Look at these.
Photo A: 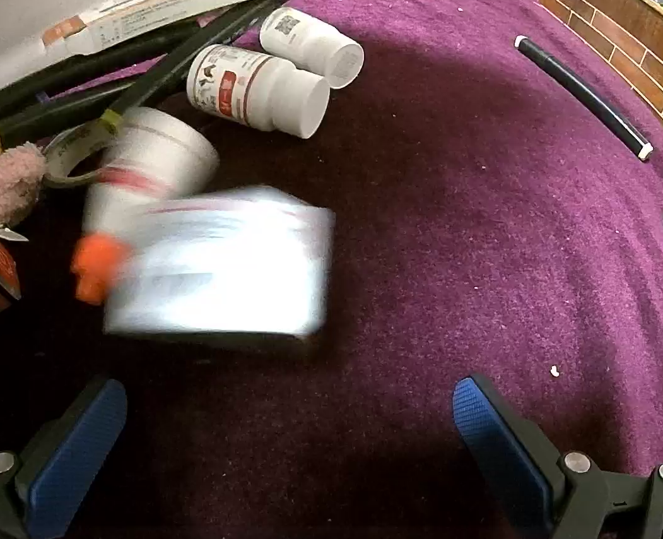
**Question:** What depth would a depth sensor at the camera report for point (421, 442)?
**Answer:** 4.2 inches.

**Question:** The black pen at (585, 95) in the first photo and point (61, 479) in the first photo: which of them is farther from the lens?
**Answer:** The black pen at (585, 95) in the first photo.

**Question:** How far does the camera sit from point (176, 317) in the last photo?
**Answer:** 3.5 inches.

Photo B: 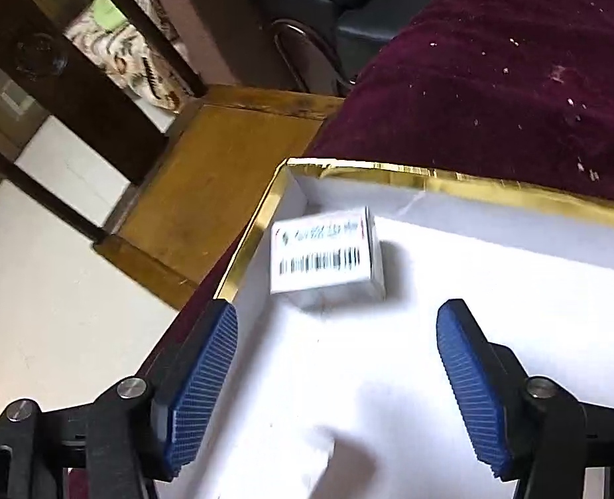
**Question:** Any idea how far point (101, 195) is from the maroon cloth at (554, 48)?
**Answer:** 68.7 inches.

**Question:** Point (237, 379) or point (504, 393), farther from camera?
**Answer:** Point (237, 379).

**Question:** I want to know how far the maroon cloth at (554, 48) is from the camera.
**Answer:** 8.6 inches.

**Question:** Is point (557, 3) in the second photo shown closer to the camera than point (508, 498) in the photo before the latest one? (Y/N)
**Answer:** N.

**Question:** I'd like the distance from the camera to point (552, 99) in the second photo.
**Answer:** 8.1 inches.

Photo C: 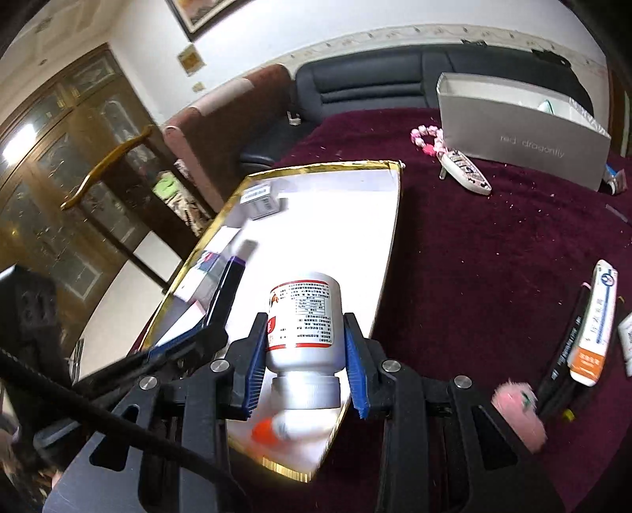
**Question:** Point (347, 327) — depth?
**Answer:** 4.1 inches.

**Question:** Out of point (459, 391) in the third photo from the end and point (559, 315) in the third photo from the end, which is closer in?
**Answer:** Point (459, 391) in the third photo from the end.

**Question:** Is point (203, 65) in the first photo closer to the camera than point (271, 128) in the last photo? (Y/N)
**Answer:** Y.

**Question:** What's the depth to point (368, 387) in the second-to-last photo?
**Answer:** 7.0 inches.

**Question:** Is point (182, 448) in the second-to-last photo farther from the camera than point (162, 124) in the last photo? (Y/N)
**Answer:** N.

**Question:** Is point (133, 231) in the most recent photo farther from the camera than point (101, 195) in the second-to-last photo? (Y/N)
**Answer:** Y.

